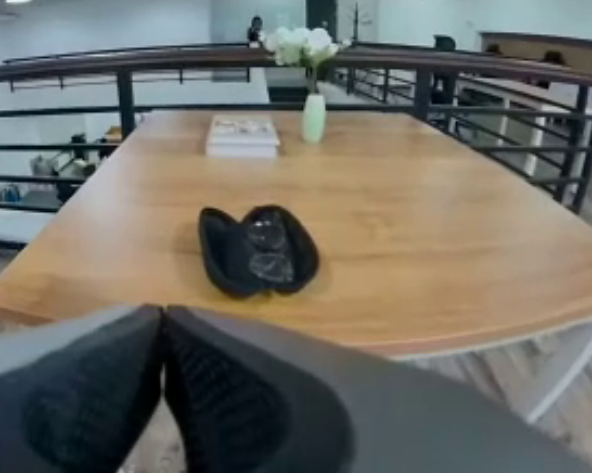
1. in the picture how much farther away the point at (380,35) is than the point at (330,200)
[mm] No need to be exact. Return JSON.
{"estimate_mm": 5099}
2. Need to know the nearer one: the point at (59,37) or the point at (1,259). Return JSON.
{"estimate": "point at (1,259)"}
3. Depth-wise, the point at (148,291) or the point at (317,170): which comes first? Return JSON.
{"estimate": "point at (148,291)"}
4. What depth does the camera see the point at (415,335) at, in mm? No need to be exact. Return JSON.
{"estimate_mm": 388}
